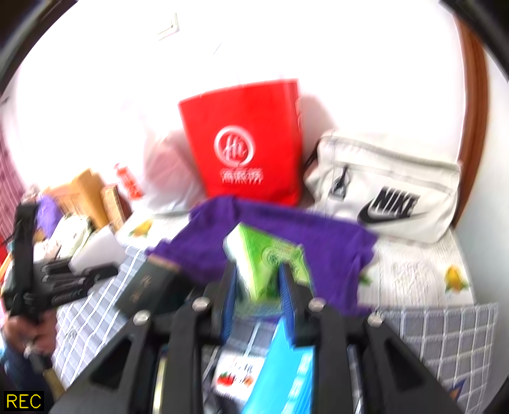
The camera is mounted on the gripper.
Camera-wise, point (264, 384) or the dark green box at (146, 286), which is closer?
point (264, 384)
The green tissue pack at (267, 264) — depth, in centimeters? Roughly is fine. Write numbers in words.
twelve centimetres
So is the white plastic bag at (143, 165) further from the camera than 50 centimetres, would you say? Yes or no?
no
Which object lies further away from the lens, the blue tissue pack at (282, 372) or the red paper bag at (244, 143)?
the red paper bag
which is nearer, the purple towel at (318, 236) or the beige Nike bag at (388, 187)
the beige Nike bag
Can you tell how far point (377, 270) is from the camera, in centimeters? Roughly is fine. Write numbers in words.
twenty-eight centimetres
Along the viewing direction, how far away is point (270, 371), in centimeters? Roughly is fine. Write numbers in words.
sixteen centimetres
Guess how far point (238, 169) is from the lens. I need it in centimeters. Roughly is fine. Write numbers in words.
forty centimetres
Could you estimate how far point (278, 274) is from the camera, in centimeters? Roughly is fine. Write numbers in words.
twelve centimetres
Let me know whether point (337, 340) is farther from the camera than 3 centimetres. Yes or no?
yes
